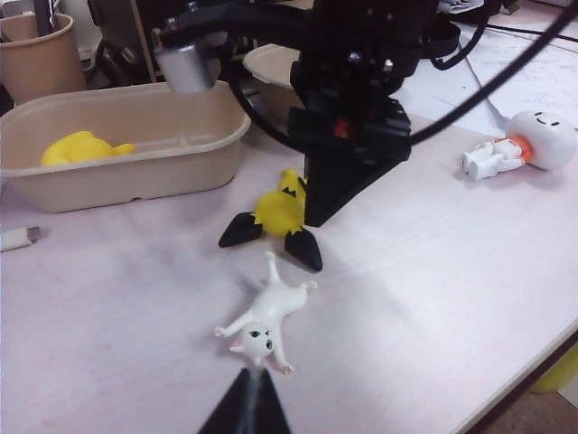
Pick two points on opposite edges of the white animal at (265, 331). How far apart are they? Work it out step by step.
Physical size: about 4.8 cm
Edge pixels: (249, 356), (295, 287)
Apparent size = sqrt((295 - 249)^2 + (356 - 287)^2) = 83 px
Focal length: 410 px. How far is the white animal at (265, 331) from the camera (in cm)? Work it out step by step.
Depth = focal length * physical size / apparent size = 410 * 4.8 / 83 = 23.7 cm
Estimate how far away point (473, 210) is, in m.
0.291
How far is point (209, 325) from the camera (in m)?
0.225
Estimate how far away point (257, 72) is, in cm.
35.8
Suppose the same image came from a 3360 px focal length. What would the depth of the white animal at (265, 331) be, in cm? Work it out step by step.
Depth = focal length * physical size / apparent size = 3360 * 4.8 / 83 = 194.3 cm
